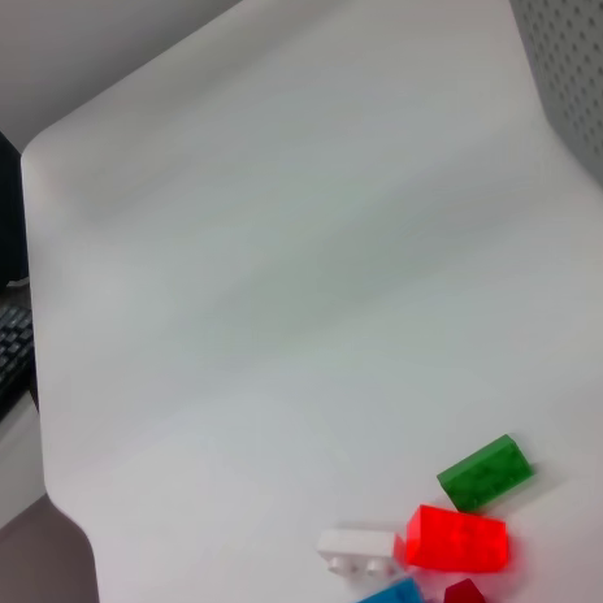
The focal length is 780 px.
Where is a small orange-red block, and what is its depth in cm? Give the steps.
Location: (449, 541)
Opposite edges: (407, 533), (508, 553)
Span in pixels = sqrt((508 - 407)^2 + (553 - 533)^2) = 103 px
True span: about 3.5 cm
Depth = focal length * true span / span in pixels = 780 * 3.5 / 103 = 26.5 cm
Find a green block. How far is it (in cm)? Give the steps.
Location: (497, 467)
Opposite edges: (450, 497), (522, 452)
Span in pixels = sqrt((522 - 450)^2 + (497 - 452)^2) = 85 px
True span: about 3.1 cm
Depth = focal length * true span / span in pixels = 780 * 3.1 / 85 = 28.4 cm
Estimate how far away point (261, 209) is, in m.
0.477
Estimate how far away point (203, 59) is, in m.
0.635
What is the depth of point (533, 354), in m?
0.329
